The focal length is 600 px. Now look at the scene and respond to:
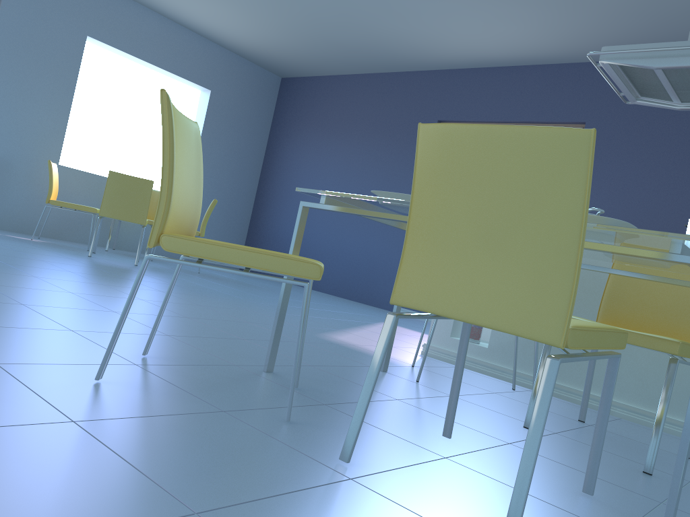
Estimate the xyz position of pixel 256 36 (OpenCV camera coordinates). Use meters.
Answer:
(-0.93, -2.33, 6.27)

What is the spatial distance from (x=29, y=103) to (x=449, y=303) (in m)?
5.50

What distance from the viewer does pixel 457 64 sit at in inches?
229

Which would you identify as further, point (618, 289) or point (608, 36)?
point (608, 36)

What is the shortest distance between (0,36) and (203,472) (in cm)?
550

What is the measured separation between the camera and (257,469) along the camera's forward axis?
1067 millimetres

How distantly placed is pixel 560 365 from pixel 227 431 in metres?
1.92

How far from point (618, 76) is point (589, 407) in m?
1.62

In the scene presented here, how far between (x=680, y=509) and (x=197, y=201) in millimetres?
1441

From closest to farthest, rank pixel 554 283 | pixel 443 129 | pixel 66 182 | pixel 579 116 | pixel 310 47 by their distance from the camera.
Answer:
1. pixel 554 283
2. pixel 443 129
3. pixel 579 116
4. pixel 66 182
5. pixel 310 47

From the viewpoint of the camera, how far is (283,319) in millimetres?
1903

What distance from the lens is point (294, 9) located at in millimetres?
5333

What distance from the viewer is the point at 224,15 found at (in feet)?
19.3

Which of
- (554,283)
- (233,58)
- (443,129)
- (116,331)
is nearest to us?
(554,283)

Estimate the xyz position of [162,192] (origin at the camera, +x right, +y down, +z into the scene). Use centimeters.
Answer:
(-43, -15, 139)

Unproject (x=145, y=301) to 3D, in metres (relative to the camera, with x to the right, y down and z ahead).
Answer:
(-0.96, 0.21, 2.87)

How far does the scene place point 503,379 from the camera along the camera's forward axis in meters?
2.86

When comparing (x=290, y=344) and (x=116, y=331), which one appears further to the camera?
(x=290, y=344)

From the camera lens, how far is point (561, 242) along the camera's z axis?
103 centimetres

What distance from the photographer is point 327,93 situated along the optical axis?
7.03m

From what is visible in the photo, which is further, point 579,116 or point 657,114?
point 579,116

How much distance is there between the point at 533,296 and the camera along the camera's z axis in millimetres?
1048

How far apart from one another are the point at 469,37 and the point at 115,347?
435cm
